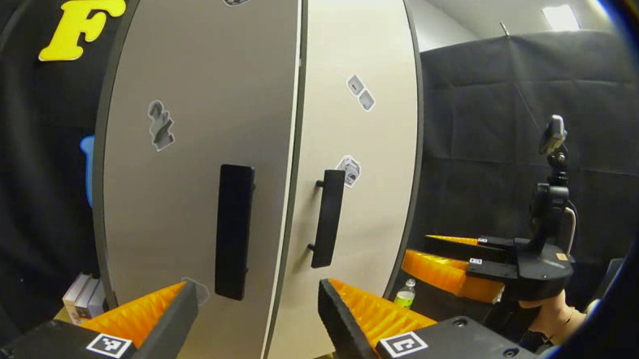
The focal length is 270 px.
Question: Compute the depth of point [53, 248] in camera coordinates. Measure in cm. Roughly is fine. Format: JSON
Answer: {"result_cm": 50}

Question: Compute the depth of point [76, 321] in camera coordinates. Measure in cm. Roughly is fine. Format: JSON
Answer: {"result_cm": 29}

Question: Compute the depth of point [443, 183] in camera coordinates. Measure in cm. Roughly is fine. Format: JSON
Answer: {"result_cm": 148}

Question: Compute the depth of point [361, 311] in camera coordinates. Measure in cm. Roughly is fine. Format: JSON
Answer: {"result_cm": 11}

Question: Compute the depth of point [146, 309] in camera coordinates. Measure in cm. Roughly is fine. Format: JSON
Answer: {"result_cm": 9}

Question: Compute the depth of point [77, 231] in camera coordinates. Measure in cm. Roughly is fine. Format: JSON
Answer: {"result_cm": 56}

